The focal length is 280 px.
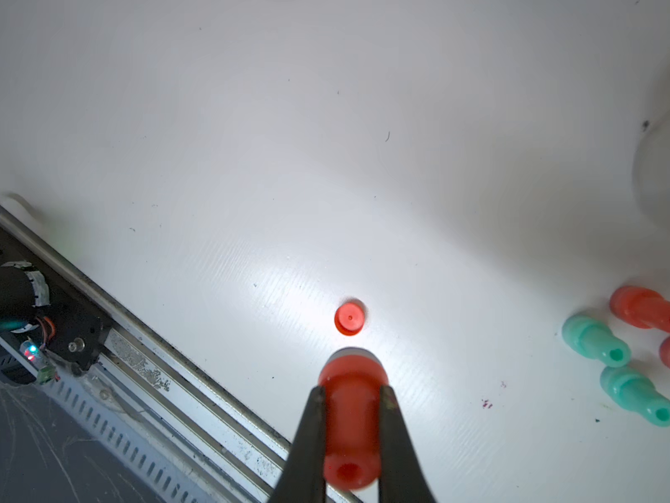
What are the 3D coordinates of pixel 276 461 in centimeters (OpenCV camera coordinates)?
(-5.4, 18.5, 27.3)

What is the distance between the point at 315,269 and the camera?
0.253m

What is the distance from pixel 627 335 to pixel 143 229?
42.9 cm

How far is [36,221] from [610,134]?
54.4cm

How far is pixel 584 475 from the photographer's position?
0.211 m

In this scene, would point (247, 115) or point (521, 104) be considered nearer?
point (521, 104)

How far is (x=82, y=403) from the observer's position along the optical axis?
0.323 m

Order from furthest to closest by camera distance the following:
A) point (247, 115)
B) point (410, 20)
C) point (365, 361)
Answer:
1. point (247, 115)
2. point (410, 20)
3. point (365, 361)

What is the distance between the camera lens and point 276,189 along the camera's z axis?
257 millimetres

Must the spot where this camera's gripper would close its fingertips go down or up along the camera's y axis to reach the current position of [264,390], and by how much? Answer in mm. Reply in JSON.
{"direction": "down", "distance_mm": 73}

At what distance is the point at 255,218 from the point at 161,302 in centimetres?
12.9

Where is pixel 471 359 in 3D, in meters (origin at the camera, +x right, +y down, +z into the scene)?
(0.113, 0.082, 0.226)

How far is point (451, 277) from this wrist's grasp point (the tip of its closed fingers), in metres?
0.161

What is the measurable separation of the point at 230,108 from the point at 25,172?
0.250 meters

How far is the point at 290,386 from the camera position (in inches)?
10.45

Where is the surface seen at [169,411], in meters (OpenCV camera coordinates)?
(-0.168, 0.152, 0.302)

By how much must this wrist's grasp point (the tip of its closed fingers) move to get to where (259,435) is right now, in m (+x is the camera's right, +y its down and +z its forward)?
(-0.077, 0.113, 0.178)

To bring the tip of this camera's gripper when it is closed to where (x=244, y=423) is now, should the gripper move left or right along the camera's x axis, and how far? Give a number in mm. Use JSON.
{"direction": "left", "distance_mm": 91}

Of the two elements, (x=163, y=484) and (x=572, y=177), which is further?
(x=163, y=484)

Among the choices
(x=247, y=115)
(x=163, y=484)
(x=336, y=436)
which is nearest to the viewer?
(x=336, y=436)

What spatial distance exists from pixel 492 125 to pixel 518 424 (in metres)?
0.224

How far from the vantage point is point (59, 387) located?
330 mm

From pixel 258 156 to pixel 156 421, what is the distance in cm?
26.9

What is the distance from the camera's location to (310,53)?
24.3 cm

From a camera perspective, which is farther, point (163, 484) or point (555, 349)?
point (163, 484)

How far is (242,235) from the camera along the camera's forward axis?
0.268 metres

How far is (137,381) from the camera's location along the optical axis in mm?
310
